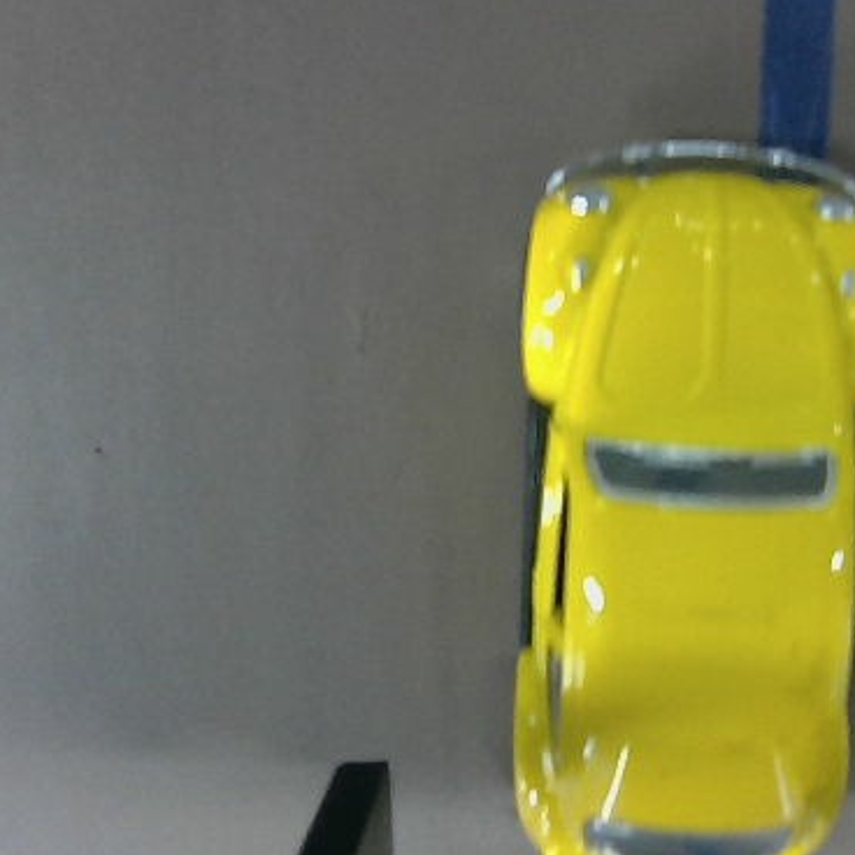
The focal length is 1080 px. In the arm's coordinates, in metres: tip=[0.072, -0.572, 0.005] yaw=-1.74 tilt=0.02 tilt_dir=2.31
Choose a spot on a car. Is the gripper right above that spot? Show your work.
Car: pixel (707, 331)
Where the gripper would land: (640, 808)
Gap right in the picture ≈ 0.007 m
Gap up in the picture ≈ 0.071 m
Picture right, in the arm's axes = (cos(yaw), sin(yaw)) = (cos(-1.74), sin(-1.74)) = (-0.168, -0.986)
Picture up, in the arm's axes = (-sin(yaw), cos(yaw)) = (0.986, -0.168)
Move = gap right × picture right + gap up × picture up = 0.007 × (-0.168, -0.986) + 0.071 × (0.986, -0.168) = (0.069, -0.019) m
Goal = tip + move = (0.072, -0.572) + (0.069, -0.019) = (0.141, -0.591) m
Length of the move = √(0.069² + (-0.019)²) = 0.072 m
Lined up (within 0.02 m)? 0.072 ≥ 0.02, so no
